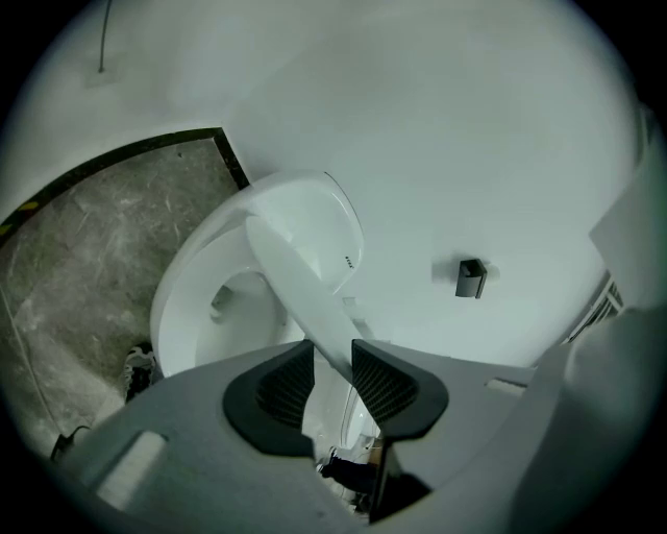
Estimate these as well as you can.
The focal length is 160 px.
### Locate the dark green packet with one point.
This image doesn't seem to have a dark green packet in it.

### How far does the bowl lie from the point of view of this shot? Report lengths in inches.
Maybe 9.0 in.

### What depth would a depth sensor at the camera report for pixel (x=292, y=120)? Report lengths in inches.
Pixel (x=292, y=120) sits about 19.4 in away.

